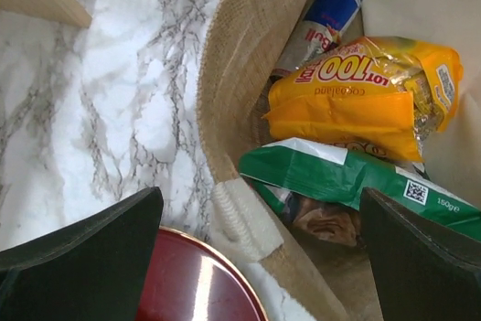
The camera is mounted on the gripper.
Along the gripper's forward direction, how far do the fingertips have left to the snack packet at (378,93)?
approx. 12.7 cm
Is the closest approach of the TCP's axis to the snack packet at (378,93) within 5 cm? Reply YES or NO.
NO
